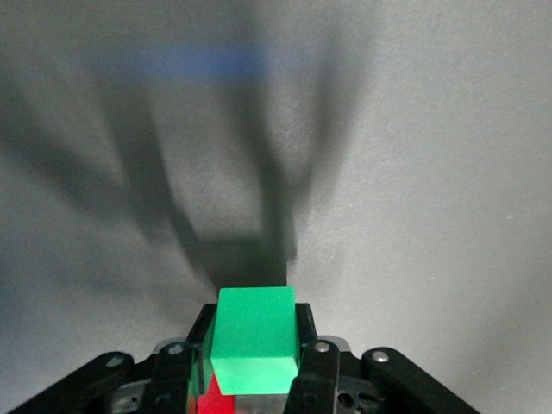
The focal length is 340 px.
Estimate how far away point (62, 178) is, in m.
0.127
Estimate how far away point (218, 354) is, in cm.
13.1
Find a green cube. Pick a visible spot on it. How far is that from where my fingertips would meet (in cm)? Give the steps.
Where the fingertips would meet: at (257, 337), depth ≈ 16.4 cm
Green cube: at (255, 342), depth ≈ 13.5 cm
Forward = object depth - fingertip depth = 13.5 - 16.4 = -2.9 cm
Right of the fingertips ≈ 0.1 cm
Down from the fingertips ≈ -0.9 cm
Distance = sqrt(forward^2 + right^2 + down^2) = sqrt((-2.9)^2 + 0.1^2 + (-0.9)^2) = 3.0 cm
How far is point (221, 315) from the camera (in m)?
0.144
